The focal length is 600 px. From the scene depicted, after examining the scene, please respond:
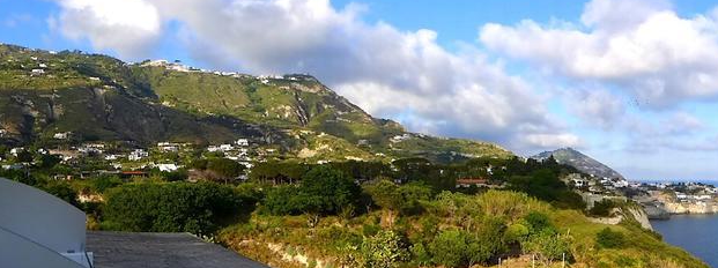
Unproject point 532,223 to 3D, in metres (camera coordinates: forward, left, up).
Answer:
(27.38, -8.06, -4.16)

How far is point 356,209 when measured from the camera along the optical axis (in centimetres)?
3299

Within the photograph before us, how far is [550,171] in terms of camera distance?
5829 cm

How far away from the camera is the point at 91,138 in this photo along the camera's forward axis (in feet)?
266

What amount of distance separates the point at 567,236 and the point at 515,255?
2358mm

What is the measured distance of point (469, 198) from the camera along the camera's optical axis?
3631 centimetres

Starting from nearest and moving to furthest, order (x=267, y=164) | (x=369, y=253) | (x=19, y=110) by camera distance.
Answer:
(x=369, y=253) → (x=267, y=164) → (x=19, y=110)

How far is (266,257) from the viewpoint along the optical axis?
25618 millimetres

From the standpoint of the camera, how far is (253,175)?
50239mm

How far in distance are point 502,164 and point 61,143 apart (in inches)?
2028

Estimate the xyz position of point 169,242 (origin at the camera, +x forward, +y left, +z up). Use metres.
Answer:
(17.90, 5.58, -3.20)

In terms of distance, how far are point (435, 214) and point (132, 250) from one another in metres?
20.4

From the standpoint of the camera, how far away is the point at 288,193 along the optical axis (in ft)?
106

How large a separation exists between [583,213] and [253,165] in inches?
1091

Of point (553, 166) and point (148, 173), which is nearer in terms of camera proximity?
point (148, 173)

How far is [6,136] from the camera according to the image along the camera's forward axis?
71.3m

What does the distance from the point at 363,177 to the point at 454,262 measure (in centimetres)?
3714

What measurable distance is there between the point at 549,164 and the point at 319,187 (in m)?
46.6

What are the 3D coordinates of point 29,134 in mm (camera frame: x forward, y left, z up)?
(75329, 40521, -85)

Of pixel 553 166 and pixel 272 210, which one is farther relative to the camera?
pixel 553 166

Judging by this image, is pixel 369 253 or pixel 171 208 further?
pixel 171 208

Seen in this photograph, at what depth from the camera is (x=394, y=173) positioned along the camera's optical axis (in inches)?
2341

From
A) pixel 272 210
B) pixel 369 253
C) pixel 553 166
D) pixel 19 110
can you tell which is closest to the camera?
pixel 369 253
